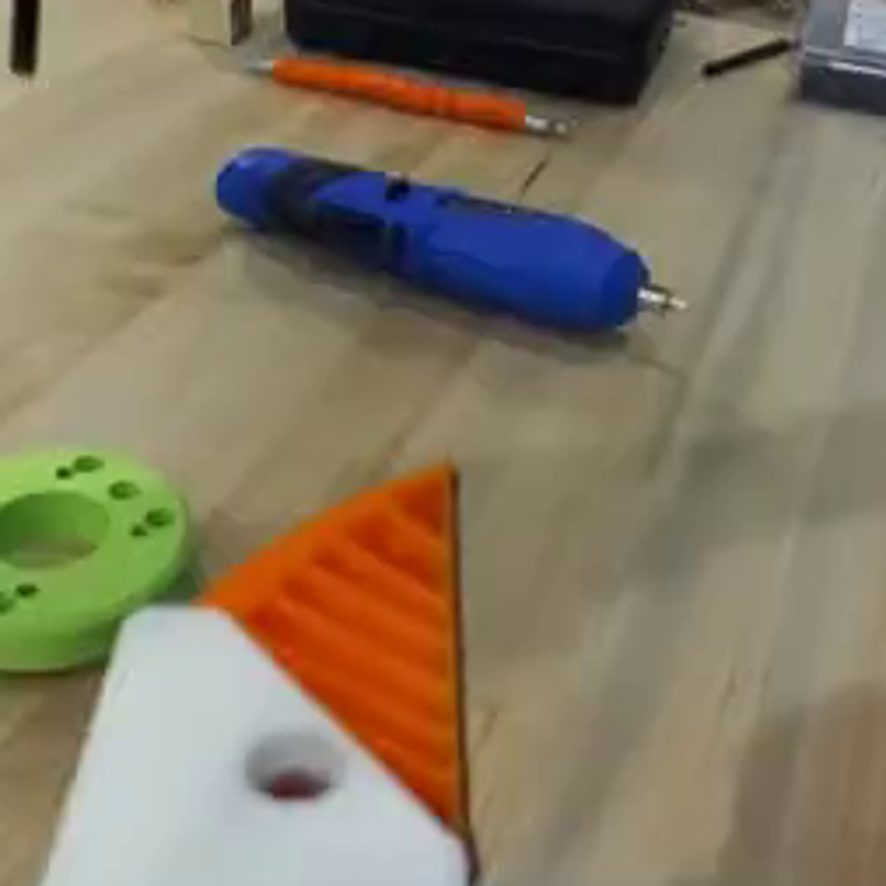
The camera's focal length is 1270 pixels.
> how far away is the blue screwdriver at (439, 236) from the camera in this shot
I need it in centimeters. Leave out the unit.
55.5
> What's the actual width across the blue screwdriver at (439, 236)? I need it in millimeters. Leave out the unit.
48
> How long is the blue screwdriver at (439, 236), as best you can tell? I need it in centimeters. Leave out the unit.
22.1
